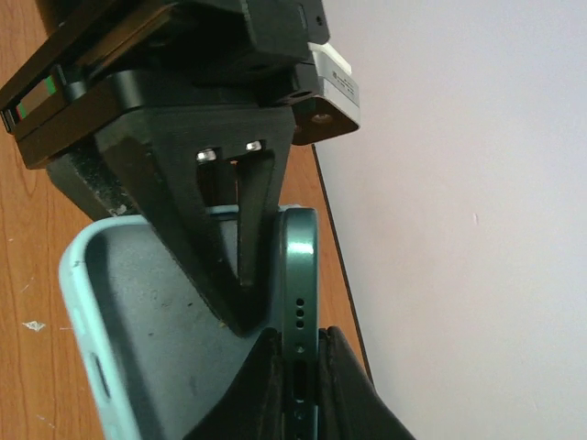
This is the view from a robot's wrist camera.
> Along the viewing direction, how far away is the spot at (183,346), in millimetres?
113
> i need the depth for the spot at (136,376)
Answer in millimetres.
97
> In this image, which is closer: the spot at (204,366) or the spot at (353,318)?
spot at (204,366)
